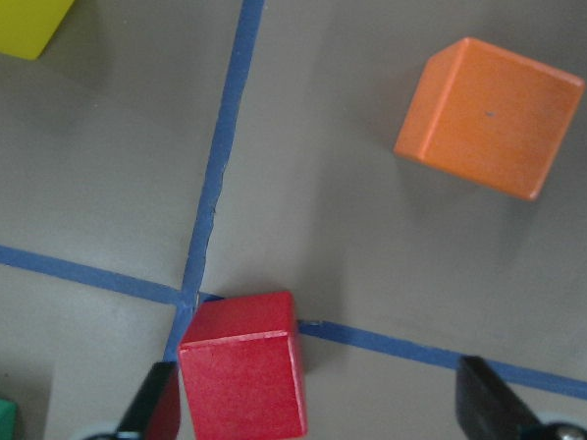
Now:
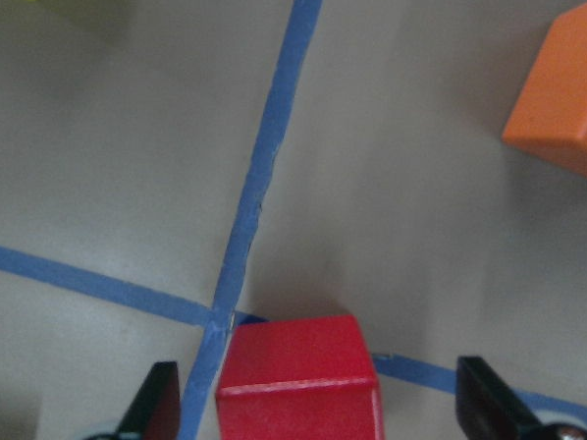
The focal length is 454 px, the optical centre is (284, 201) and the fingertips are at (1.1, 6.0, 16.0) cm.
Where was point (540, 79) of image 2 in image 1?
[414, 107]
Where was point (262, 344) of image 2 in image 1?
[216, 313]
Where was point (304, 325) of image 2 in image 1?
[250, 299]
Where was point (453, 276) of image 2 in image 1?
[364, 259]
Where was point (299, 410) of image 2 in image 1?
[237, 357]
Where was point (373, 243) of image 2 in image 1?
[302, 235]
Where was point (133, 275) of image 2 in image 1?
[119, 267]
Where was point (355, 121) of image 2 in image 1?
[283, 142]
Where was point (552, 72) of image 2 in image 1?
[420, 102]
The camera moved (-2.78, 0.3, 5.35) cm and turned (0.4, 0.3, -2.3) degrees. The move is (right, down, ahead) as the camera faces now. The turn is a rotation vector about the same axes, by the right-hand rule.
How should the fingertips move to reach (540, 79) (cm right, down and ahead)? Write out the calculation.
Same point in image 1: (414, 107)
Lens distortion: small
Without the rotation = (414, 107) rotated by (-0.4, -0.3, 2.3) degrees = (415, 116)
Parallax in x = 415 − 540 = -125 px
Pixels from centre = 415 − 284 = 131 px
Depth = (focal length × move right − pixels from centre × move ahead) / parallax = (454 × (-2.78) − 131 × 5.35) / (-125) = (-1262.12 − 700.85) / (-125) = -1962.97 / (-125) = 15.7 cm
Right of the camera = (x − centre x) × depth / focal length = (540 − 284) × 15.7 / 454 = 8.9 cm
Down from the camera = (y − centre y) × depth / focal length = (79 − 201) × 15.7 / 454 = -4.2 cm
Offset = (right, down, depth) − fingertips = (8.9, -4.2, 15.7) − (1.1, 6.0, 16.0) = (7.8, -10.2, -0.3) cm
Between the fingers? no
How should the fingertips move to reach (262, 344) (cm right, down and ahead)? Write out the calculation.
Same point in image 1: (216, 313)
Lens distortion: small
Without the rotation = (216, 313) rotated by (-0.4, -0.3, 2.3) degrees = (209, 314)
Parallax in x = 209 − 262 = -53 px
Pixels from centre = 209 − 284 = -75 px
Depth = (focal length × move right − pixels from centre × move ahead) / parallax = (454 × (-2.78) − (-75) × 5.35) / (-53) = (-1262.12 − (-401.25)) / (-53) = -860.87 / (-53) = 16.2 cm
Right of the camera = (x − centre x) × depth / focal length = (262 − 284) × 16.2 / 454 = -0.8 cm
Down from the camera = (y − centre y) × depth / focal length = (344 − 201) × 16.2 / 454 = 5.1 cm
Offset = (right, down, depth) − fingertips = (-0.8, 5.1, 16.2) − (1.1, 6.0, 16.0) = (-1.9, -0.9, 0.2) cm
Between the fingers? yes
